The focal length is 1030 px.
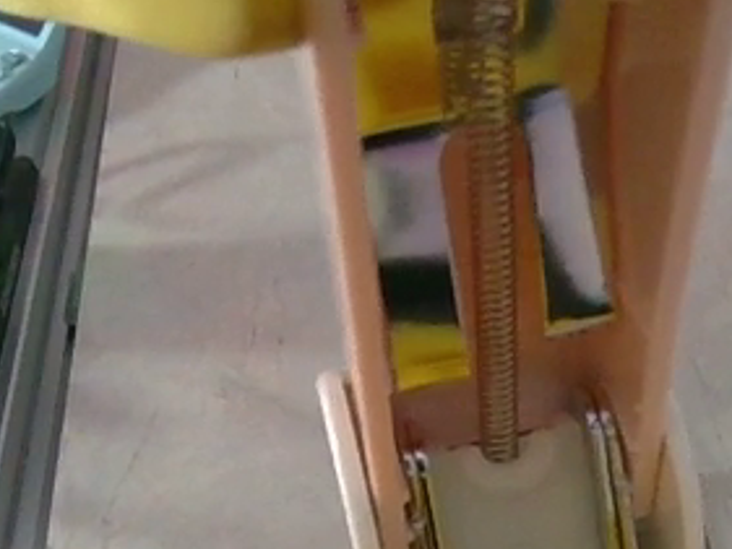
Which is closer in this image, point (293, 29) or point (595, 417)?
point (293, 29)

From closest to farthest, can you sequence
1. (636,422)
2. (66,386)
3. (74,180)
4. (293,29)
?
1. (293,29)
2. (636,422)
3. (66,386)
4. (74,180)

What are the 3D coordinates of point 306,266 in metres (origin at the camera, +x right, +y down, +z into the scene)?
(-0.026, -0.003, 0.454)

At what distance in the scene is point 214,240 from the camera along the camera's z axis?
19.04 inches

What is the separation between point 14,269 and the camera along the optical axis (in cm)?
50.5

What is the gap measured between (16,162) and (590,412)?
533 mm

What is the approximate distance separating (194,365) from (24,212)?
0.167 metres

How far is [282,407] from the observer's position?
0.399 metres

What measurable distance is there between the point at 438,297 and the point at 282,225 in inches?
16.31

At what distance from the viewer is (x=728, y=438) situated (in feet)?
1.107

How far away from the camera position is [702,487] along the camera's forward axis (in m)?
0.327

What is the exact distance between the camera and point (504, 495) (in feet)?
0.261

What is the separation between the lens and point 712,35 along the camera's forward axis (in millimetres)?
51

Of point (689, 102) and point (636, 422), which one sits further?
point (636, 422)

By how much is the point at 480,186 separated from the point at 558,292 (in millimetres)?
11

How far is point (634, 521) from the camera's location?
8.1 centimetres

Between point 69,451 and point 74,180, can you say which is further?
point 74,180

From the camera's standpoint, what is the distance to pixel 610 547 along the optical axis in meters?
0.080

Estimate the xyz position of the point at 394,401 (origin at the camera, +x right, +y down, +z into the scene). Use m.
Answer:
(0.002, 0.009, 0.073)

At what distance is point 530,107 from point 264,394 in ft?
1.159

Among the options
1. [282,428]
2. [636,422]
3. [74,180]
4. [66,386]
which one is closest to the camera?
[636,422]

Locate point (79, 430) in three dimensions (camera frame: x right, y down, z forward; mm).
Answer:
(-118, 65, 420)
